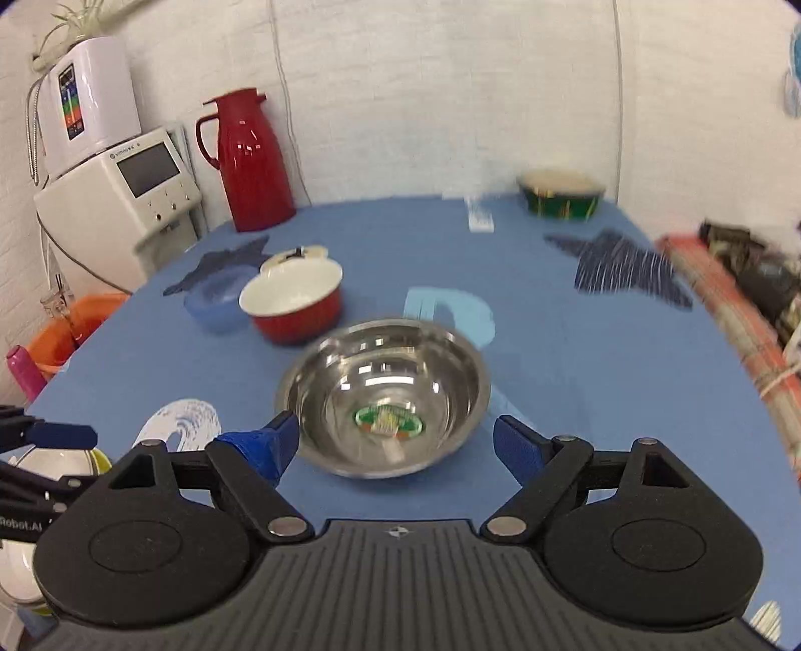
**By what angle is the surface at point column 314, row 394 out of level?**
50 degrees

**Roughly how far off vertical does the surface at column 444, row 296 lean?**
90 degrees

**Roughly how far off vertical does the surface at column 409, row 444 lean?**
87 degrees

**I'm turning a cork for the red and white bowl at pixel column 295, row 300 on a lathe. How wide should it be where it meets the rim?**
98 millimetres

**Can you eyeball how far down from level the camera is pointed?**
36 degrees

